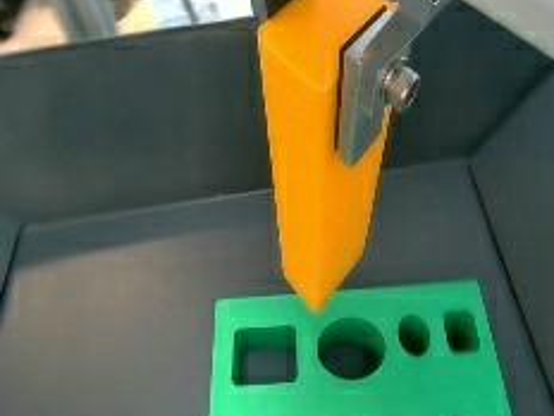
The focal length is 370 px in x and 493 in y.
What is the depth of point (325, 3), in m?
0.130
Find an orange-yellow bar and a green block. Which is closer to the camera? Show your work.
Orange-yellow bar: pixel (323, 206), depth: about 16.2 cm
Green block: pixel (414, 371), depth: about 29.3 cm
Depths: 16.2 < 29.3
Closer to the camera: orange-yellow bar
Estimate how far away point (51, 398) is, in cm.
34.0
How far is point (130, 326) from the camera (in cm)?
36.7
